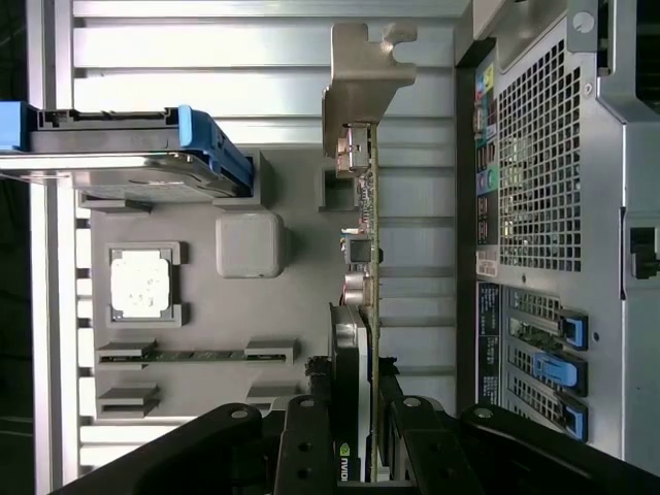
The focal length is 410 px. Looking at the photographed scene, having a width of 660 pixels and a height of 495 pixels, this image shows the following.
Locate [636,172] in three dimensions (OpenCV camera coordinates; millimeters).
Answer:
(117, -30, 153)

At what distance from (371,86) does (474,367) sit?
0.828ft

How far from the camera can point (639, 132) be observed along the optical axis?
0.15m

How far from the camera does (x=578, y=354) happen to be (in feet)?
0.60

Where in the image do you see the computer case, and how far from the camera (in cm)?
[547, 205], 20.9 cm

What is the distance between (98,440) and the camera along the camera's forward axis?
1.076ft

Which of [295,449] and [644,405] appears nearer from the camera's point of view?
[295,449]

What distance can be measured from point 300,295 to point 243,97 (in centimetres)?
16.3

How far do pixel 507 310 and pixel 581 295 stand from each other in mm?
123

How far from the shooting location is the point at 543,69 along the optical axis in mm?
208

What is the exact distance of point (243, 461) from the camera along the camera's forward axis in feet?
0.32

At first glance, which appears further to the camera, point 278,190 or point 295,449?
point 278,190

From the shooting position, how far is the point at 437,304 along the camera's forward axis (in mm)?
323

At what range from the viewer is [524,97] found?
0.23 metres

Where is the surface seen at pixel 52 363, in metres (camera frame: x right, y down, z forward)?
(-0.223, 0.089, 0.324)

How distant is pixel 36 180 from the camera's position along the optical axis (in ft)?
0.72

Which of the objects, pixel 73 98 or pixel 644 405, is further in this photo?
pixel 73 98

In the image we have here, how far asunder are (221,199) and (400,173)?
0.459 ft
